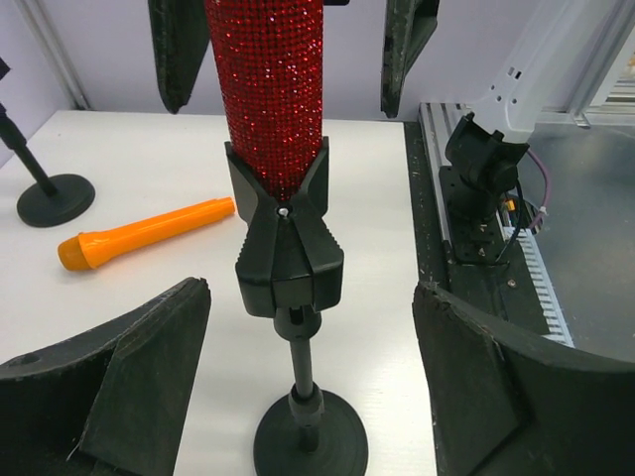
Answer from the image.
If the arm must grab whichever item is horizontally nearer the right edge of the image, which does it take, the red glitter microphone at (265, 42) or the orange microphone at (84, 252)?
the red glitter microphone
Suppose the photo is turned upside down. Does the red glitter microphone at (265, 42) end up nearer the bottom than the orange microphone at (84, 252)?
yes
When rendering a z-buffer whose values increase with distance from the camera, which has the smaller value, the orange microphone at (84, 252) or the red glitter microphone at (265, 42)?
the red glitter microphone
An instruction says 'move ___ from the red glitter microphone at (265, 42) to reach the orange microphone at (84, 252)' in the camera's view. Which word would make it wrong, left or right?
right
